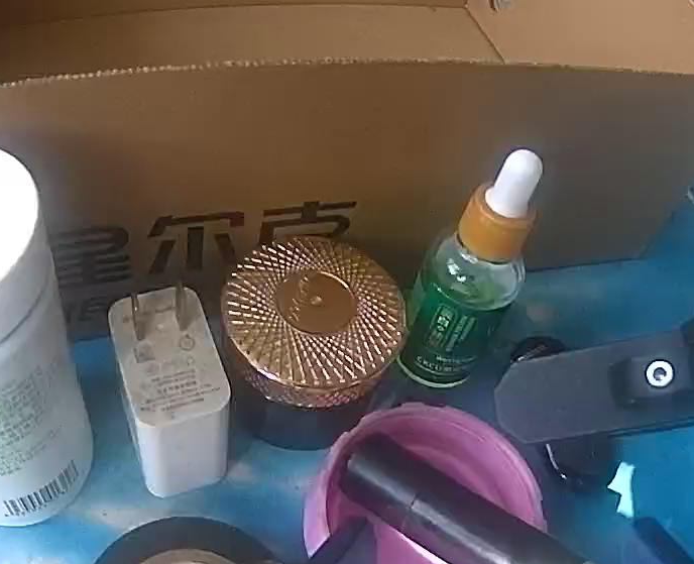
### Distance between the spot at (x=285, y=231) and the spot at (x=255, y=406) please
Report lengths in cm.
approximately 6.0 centimetres

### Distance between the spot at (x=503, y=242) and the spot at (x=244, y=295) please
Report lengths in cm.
approximately 8.3 centimetres

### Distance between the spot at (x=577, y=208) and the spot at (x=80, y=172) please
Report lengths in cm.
approximately 19.4 centimetres

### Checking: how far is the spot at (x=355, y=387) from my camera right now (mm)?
approximately 231 millimetres

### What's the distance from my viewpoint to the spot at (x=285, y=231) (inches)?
approximately 10.1 inches

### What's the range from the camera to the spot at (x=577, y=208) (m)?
approximately 0.298 metres

